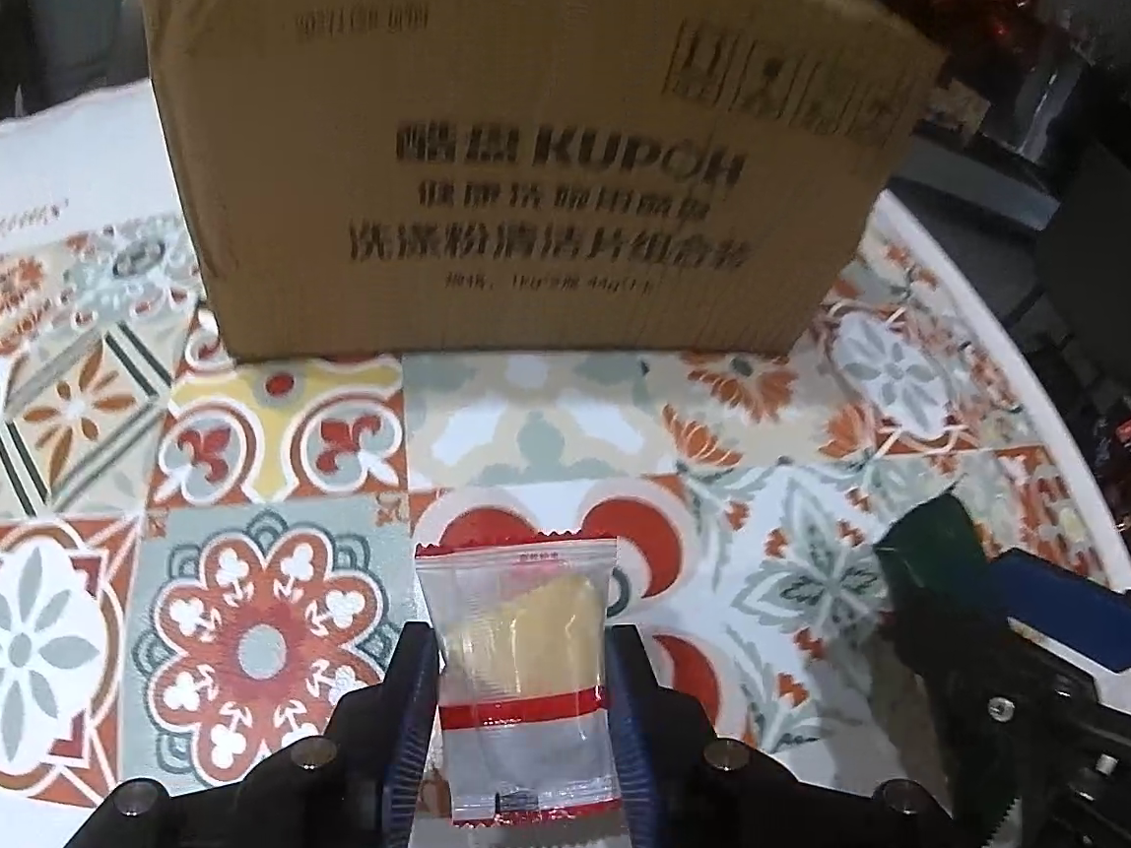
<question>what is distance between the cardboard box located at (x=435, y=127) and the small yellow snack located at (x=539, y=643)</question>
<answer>Somewhere around 13.3 centimeters.</answer>
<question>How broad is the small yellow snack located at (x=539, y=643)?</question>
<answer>2.1 centimeters wide.</answer>
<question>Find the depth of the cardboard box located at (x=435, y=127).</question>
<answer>The depth is 14.2 centimeters.</answer>
